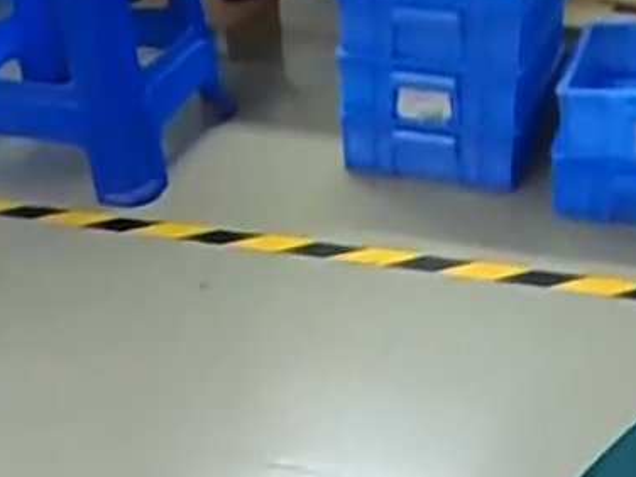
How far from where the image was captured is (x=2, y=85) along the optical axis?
1801mm

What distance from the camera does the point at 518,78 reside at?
56.91 inches

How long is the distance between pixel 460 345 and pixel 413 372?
0.07 m

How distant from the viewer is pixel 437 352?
4.828ft

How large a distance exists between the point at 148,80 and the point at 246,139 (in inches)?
22.39

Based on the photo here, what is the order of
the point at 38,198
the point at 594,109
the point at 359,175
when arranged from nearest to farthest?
the point at 594,109, the point at 359,175, the point at 38,198

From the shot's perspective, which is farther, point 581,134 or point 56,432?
point 56,432

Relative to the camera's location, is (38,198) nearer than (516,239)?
No

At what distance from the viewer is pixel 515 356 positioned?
1.44 meters

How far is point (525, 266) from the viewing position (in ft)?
4.83

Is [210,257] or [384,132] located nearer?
[384,132]

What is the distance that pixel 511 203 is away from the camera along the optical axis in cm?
156.3

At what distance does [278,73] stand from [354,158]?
424 mm

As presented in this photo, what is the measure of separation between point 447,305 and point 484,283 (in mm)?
60

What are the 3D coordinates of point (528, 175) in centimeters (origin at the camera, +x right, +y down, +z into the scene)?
(30.1, -9.1, 153.8)

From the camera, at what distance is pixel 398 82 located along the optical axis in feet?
4.79

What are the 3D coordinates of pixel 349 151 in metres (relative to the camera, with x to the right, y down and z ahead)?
(0.045, -0.125, 1.559)

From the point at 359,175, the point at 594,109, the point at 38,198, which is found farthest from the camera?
the point at 38,198

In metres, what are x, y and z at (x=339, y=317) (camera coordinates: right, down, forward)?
(0.030, 0.111, 1.528)

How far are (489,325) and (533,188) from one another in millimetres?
220

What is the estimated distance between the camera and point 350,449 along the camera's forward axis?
1429 millimetres

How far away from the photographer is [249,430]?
1.46m

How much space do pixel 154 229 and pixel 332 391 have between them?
45.5 centimetres
